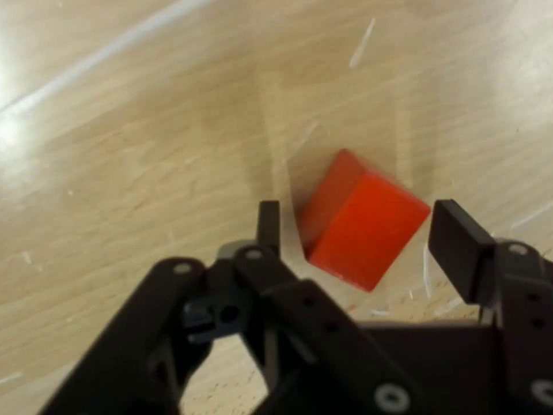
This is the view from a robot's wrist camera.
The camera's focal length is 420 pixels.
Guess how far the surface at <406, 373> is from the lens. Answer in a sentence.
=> From the viewpoint of this photo, the surface at <406, 373> is 0.072m away.
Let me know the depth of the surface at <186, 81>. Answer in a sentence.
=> The camera is separated from the surface at <186, 81> by 0.162m.
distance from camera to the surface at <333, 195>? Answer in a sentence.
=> Along the camera's viewing axis, the surface at <333, 195> is 0.154m out.
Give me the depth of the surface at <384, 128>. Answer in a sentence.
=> From the lens, the surface at <384, 128> is about 0.168m away.
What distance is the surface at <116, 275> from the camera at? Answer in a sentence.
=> The surface at <116, 275> sits 0.184m from the camera.
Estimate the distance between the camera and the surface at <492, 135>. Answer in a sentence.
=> The z-distance from the camera to the surface at <492, 135> is 0.169m.
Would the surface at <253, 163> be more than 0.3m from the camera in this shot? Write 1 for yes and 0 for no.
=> 0
